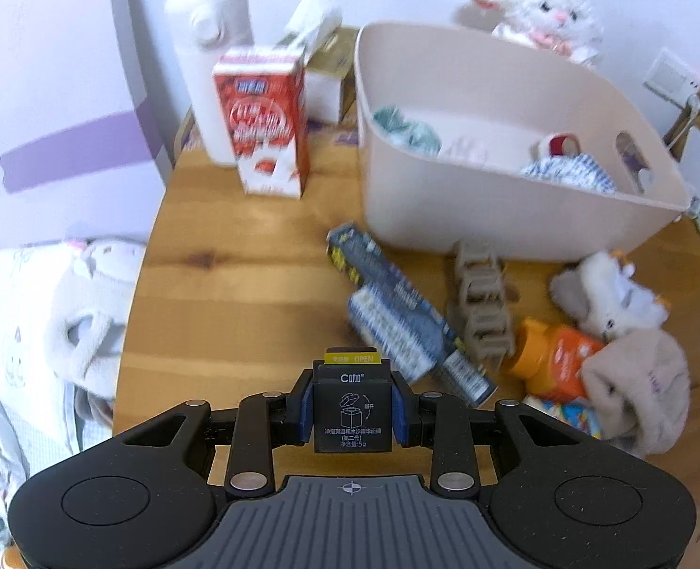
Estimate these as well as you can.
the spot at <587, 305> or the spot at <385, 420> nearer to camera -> spot at <385, 420>
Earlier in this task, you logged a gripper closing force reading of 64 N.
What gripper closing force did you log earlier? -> I logged a gripper closing force of 64 N.
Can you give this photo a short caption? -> Gripper holding a small package above a cluttered table
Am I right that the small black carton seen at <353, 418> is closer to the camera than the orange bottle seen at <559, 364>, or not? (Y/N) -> Y.
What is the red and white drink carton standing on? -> The wooden table
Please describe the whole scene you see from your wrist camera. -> My black gripper is holding a small black package with a yellow strip over a wooden table. On the table are a red and white carton, dark narrow boxes, an orange bottle, a soft toy and a large pale bin with a few items inside. A white wall is behind the table, and another plush toy is off to the left.
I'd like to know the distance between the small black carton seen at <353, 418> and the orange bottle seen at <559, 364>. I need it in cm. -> 16.3
